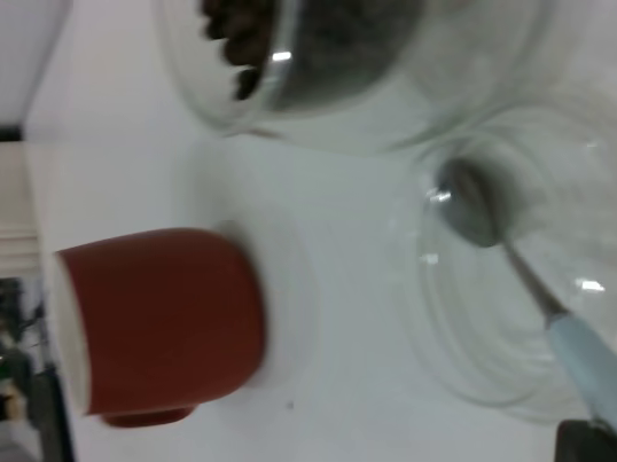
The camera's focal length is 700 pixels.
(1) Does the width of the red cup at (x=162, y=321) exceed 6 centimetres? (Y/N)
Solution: Y.
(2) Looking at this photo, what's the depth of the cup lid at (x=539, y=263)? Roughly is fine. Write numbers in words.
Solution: Twenty centimetres.
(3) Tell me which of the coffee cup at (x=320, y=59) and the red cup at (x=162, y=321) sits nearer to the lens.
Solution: The coffee cup.
